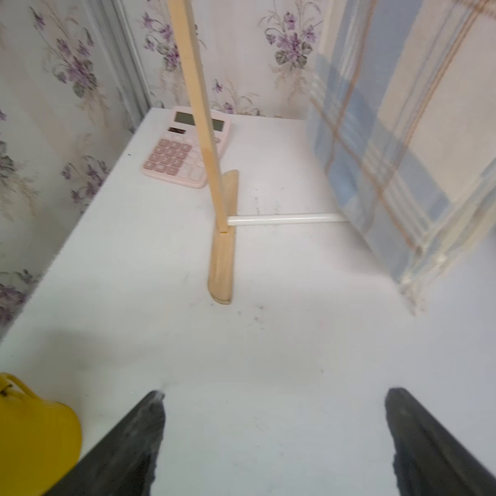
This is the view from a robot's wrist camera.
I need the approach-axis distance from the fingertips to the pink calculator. Roughly 408 millimetres.
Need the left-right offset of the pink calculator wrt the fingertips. Left: 173 millimetres.
